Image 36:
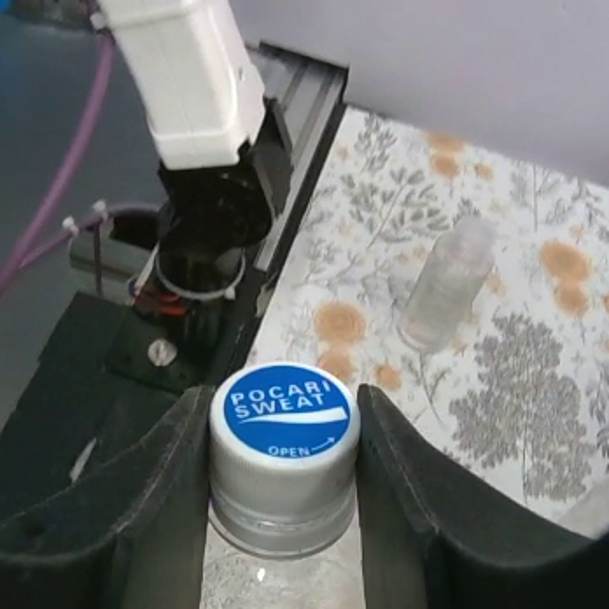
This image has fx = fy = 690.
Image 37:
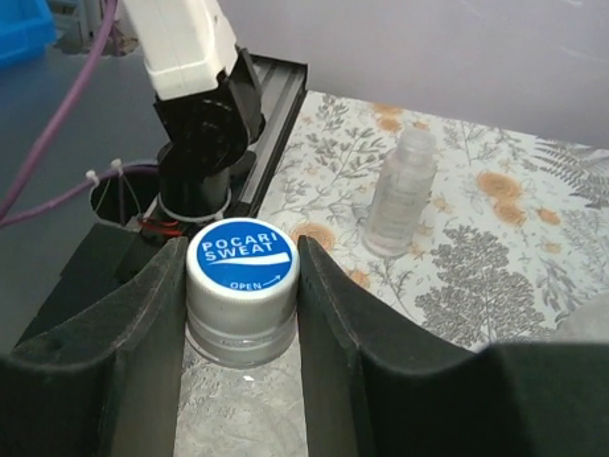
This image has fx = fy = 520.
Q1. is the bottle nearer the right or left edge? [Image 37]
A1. right

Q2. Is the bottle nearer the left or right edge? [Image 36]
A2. right

